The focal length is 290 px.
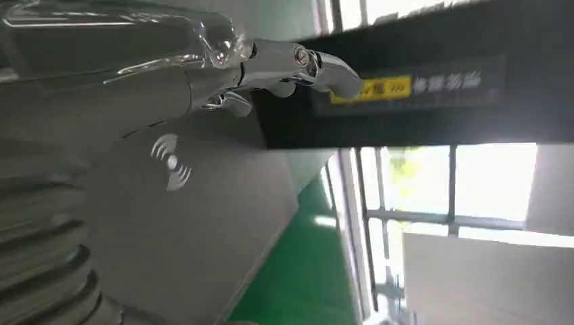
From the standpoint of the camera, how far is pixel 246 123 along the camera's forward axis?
373mm

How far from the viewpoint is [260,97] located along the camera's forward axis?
1.203 feet
